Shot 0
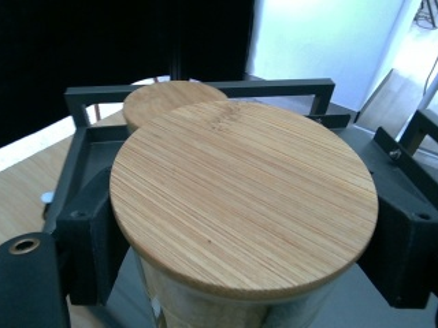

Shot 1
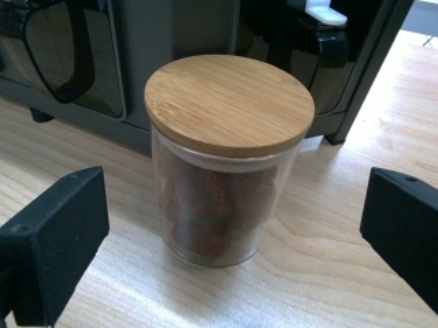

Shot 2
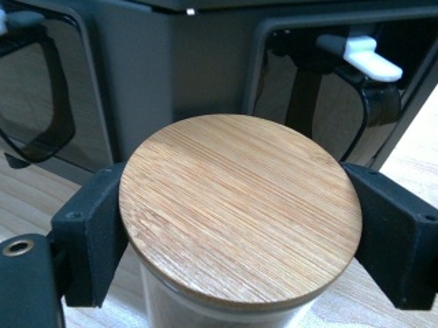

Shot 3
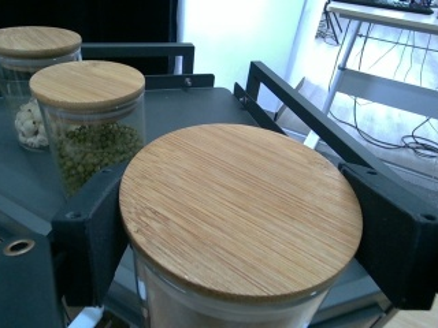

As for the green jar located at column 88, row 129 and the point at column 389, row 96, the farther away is the point at column 389, row 96.
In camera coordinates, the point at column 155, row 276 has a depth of 0.066 metres.
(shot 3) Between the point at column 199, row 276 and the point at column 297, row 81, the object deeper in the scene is the point at column 297, row 81.
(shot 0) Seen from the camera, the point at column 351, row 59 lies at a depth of 1.721 metres.
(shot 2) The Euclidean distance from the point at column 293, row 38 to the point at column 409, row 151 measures 0.156 metres.
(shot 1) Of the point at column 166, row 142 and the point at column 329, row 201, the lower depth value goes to the point at column 166, row 142.
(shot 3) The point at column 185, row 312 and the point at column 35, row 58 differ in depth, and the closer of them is the point at column 185, row 312.
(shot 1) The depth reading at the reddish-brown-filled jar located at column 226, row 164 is 0.084 metres.
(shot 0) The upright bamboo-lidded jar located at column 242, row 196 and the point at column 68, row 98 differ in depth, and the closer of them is the upright bamboo-lidded jar located at column 242, row 196.
